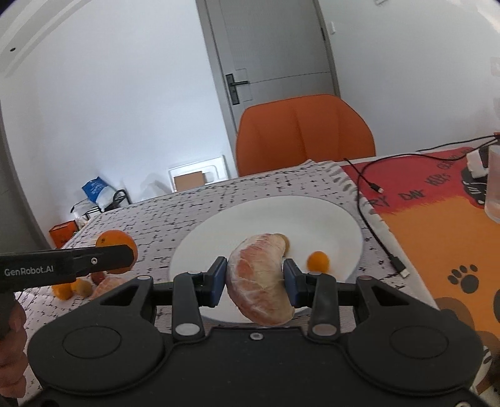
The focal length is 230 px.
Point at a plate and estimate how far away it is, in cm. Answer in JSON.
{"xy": [269, 216], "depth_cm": 31.6}
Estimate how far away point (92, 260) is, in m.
0.129
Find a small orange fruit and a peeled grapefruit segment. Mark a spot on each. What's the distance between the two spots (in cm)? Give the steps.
Small orange fruit: at (318, 261), depth ≈ 21.6 cm
Peeled grapefruit segment: at (259, 282), depth ≈ 11.1 cm
Difference across the image ≈ 6.0 cm
Depth difference = 21.6 − 11.1 = 10.5 cm
Straight-line distance = √(difference across the image² + depth difference²) = √(6.0² + 10.5²) = 12.1 cm
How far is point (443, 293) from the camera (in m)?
0.161
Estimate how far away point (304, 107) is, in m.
0.773
